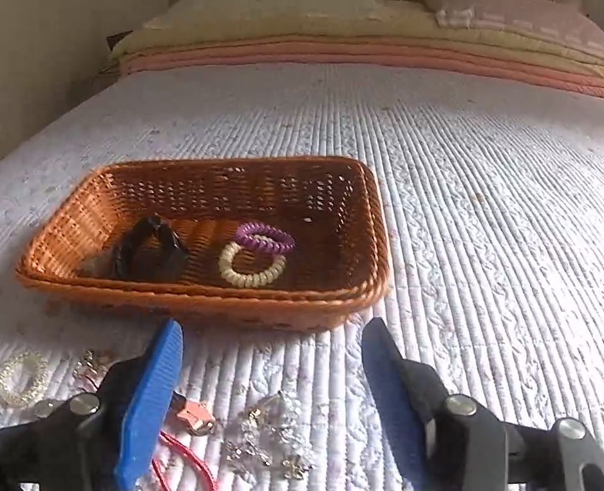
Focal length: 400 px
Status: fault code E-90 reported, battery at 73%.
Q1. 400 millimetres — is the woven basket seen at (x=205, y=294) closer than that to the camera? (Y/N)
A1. Y

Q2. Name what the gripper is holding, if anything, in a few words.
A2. Nothing; its jaws are open

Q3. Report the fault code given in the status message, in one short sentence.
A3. The fault code is E-90.

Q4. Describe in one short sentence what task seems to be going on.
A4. The gripper seems to be sorting small accessories and hair ties on a bed.

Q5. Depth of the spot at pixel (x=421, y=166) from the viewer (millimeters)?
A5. 512

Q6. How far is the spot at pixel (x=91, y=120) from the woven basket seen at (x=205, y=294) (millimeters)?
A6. 674

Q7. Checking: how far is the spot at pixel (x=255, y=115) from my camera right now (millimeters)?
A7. 679

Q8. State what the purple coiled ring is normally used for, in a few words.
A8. Tying up hair

